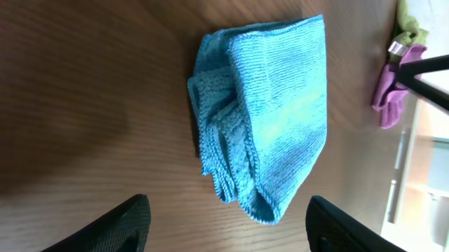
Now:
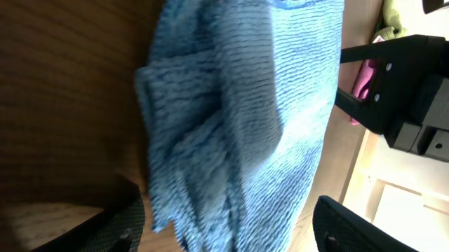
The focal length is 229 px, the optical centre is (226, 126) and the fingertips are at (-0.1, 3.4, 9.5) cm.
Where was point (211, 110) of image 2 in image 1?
[231, 99]
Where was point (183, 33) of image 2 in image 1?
[211, 58]
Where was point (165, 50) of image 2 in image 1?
[202, 68]
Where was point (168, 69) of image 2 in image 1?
[205, 76]
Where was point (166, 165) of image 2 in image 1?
[208, 128]
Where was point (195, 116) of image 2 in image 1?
[222, 101]
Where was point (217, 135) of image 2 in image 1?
[235, 110]
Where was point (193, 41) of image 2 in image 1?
[217, 62]
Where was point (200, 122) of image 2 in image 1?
[226, 105]
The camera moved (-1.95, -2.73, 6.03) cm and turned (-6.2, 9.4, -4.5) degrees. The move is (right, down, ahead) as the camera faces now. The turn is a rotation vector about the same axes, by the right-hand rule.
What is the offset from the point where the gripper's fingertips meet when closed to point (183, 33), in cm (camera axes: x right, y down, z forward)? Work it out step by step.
In image 1: (211, 58)
Lens distortion: small
With the camera's turn undone = (211, 58) rotated by (6.2, -9.4, 4.5) degrees = (178, 25)
Disparity in y = 25 - 33 = -8 px, too small to triangulate
Estimated depth ~ 8.5 cm
Right of the camera = (x - centre x) * depth / focal length = (183 - 226) * 8.5 / 229 = -1.6 cm
Down from the camera = (y - centre y) * depth / focal length = (33 - 126) * 8.5 / 229 = -3.5 cm
From the fingertips = (right, down, depth) - fingertips = (-1.6, -3.5, 8.5) - (-0.1, 3.4, 9.5) = (-1.5, -6.9, -1.0) cm
Is that point where the fingertips would close? no
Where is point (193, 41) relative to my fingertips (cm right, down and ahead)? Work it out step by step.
In image 1: (217, 62)
Lens distortion: small, but the shift is too small to rely on once the turn is undone
Estimated depth ~ 8.6 cm
Right of the camera = (x - centre x) * depth / focal length = (193 - 226) * 8.6 / 229 = -1.2 cm
Down from the camera = (y - centre y) * depth / focal length = (41 - 126) * 8.6 / 229 = -3.2 cm
From the fingertips = (right, down, depth) - fingertips = (-1.2, -3.2, 8.6) - (-0.1, 3.4, 9.5) = (-1.1, -6.6, -0.9) cm
Is that point where the fingertips would close? no
